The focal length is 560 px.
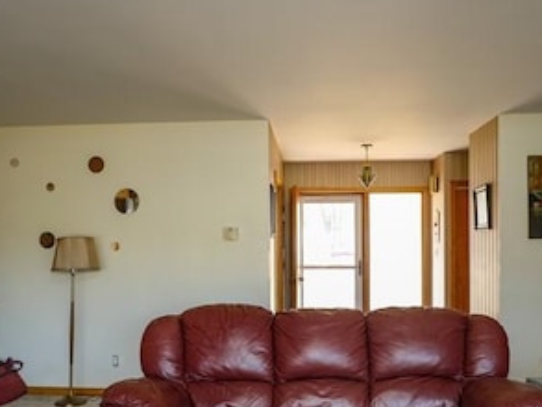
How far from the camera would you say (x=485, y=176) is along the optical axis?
17.1ft

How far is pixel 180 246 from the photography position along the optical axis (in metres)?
5.04

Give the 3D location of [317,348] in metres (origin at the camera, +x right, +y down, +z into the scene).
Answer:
(0.26, 0.81, 3.04)

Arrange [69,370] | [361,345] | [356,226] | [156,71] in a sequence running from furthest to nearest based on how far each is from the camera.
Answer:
[356,226] > [69,370] > [156,71] > [361,345]

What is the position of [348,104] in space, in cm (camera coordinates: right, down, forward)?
(62, -78, 454)

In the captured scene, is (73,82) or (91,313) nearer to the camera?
(73,82)

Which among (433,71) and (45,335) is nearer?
(433,71)

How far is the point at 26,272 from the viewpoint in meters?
5.12

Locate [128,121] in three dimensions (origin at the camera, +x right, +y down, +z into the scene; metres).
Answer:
(-1.27, -0.72, 5.05)

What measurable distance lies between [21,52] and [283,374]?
7.91 feet

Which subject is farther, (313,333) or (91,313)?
(91,313)

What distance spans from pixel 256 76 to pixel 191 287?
212 centimetres

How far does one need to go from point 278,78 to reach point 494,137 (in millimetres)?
2235

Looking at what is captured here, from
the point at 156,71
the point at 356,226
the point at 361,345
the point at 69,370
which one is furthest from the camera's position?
the point at 356,226

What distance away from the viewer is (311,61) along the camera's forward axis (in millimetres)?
3490

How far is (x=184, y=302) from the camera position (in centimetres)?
500

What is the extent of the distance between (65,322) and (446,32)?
4.00m

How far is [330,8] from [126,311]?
3.39m

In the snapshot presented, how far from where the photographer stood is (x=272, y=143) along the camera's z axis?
5481mm

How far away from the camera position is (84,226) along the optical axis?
5.13 metres

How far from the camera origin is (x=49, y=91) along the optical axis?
414 centimetres

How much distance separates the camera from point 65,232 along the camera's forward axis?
16.8 ft

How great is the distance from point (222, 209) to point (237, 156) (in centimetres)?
50
